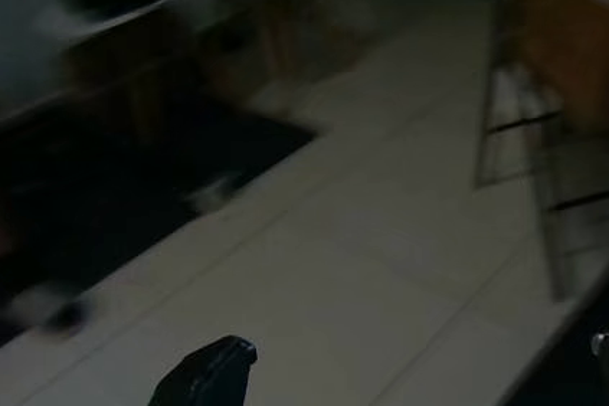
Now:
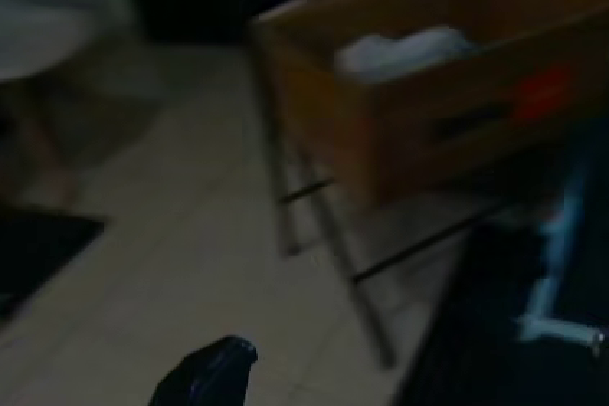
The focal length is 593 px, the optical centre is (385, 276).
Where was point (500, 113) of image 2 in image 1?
out of view
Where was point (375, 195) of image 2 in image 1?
[603, 117]
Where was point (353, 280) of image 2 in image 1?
[548, 210]
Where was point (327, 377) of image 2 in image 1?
[502, 297]
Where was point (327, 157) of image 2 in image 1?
[561, 79]
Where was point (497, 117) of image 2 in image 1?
out of view
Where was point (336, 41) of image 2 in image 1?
out of view
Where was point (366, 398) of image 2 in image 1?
[537, 322]
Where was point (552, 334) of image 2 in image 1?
out of view
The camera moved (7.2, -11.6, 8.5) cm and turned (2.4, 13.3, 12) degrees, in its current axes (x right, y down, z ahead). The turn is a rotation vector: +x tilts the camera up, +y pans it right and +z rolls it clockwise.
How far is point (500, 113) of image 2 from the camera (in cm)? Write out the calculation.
Match in image 1: out of view, so can't triangulate
Estimated depth: about 81.6 cm
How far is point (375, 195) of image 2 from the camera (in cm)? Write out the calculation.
Match in image 1: (603, 117)
Lens distortion: small
Corrected for the turn = (603, 117) rotated by (-2.4, -13.3, -12) degrees = (424, 125)
Disparity in y = 125 - 195 = -70 px
Pixels from centre = 125 - 276 = -151 px
Depth = (focal length * move down - pixels from centre * move ahead) / disparity = (593 * (-11.6) - (-151) * 8.5) / (-70) = (-6878.8 - (-1283.5)) / (-70) = -5595.3 / (-70) = 79.9 cm
